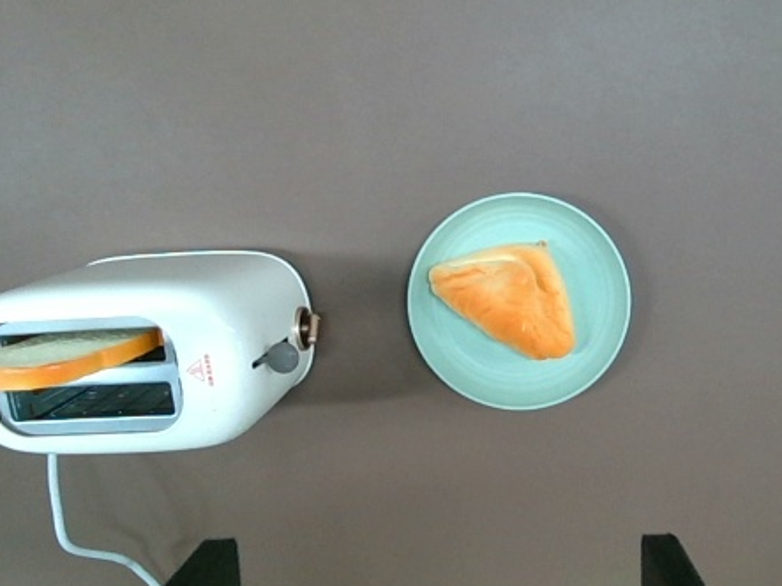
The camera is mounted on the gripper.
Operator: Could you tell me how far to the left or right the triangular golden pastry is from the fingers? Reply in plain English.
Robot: Approximately 0.020 m right.
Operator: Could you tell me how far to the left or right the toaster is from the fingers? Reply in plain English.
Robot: Approximately 0.178 m left.
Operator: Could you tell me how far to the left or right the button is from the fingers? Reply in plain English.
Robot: Approximately 0.147 m left.
